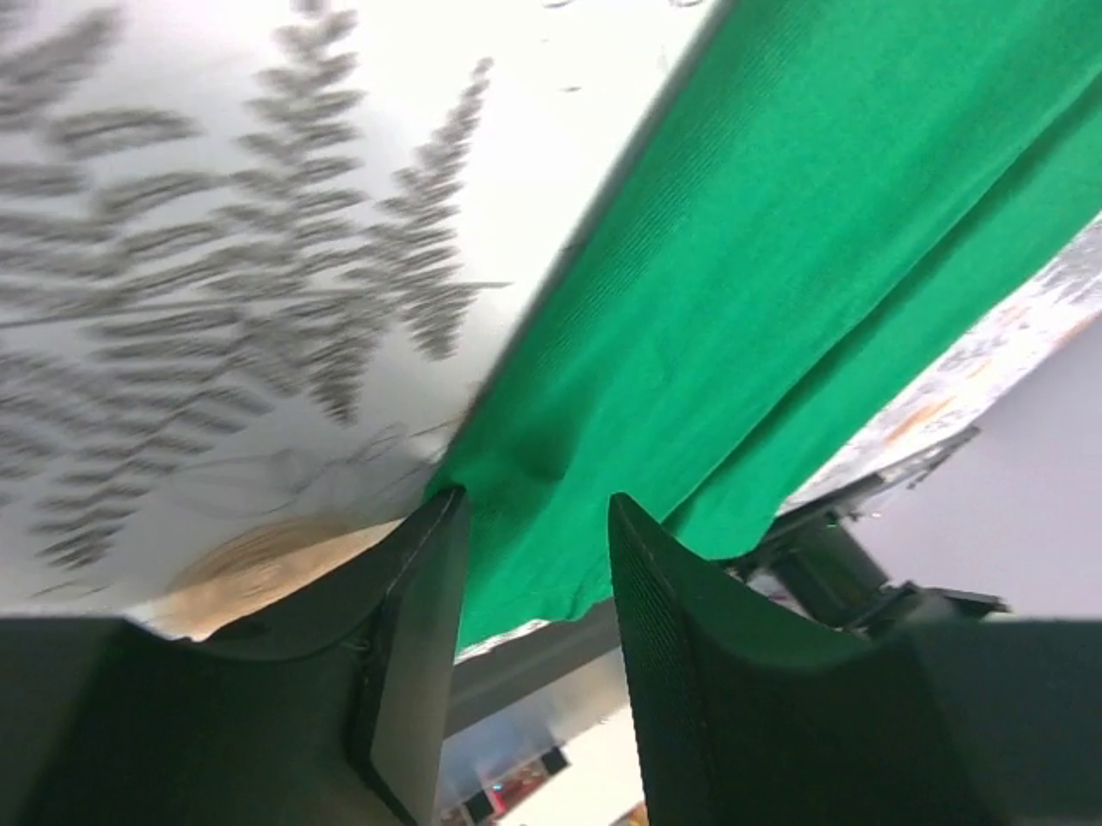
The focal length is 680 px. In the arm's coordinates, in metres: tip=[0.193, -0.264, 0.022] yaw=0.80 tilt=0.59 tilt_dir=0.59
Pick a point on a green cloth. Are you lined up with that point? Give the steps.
Green cloth: at (863, 167)
Spot straight below the gripper: (513, 476)
Offset right in the image ≈ 0.079 m
Offset up in the image ≈ 0.052 m
Image right, in the arm's axes = (cos(yaw), sin(yaw)) = (cos(0.80), sin(0.80)) = (0.697, 0.717)
Image up, in the arm's axes = (-sin(yaw), cos(yaw)) = (-0.717, 0.697)
Move = offset right · image right + offset up · image up = 0.079 · (0.697, 0.717) + 0.052 · (-0.717, 0.697) = (0.018, 0.093) m
New position = tip + move = (0.193, -0.264) + (0.018, 0.093) = (0.211, -0.171) m
Distance to move = √(0.018² + 0.093²) = 0.095 m
Lined up (within 0.02 m)? 0.095 ≥ 0.02, so no
